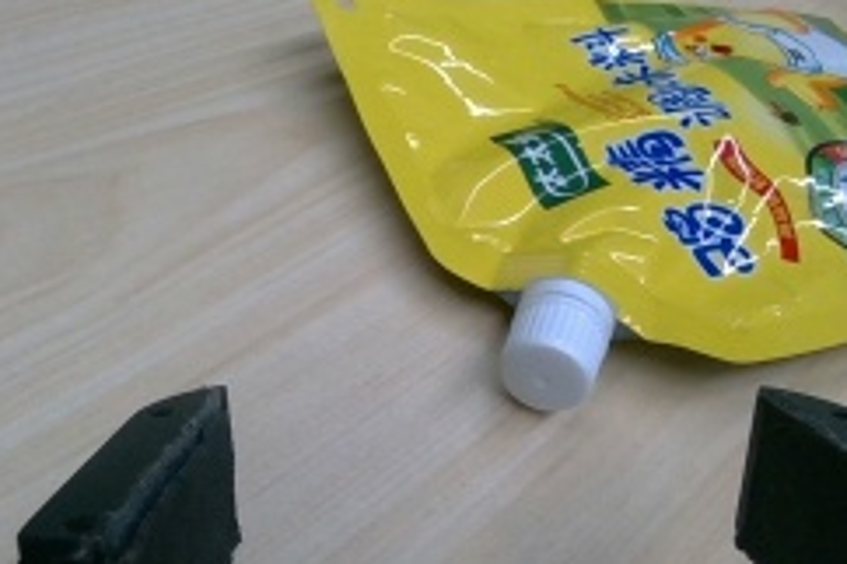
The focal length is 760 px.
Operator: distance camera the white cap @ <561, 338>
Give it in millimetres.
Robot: About 150 mm
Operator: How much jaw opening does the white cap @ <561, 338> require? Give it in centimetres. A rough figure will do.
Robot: About 2 cm
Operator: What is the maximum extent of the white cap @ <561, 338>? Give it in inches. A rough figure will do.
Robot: About 1 in
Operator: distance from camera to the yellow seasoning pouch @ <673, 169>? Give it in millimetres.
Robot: About 196 mm
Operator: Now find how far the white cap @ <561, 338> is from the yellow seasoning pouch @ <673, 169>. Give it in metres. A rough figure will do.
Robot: About 0.08 m
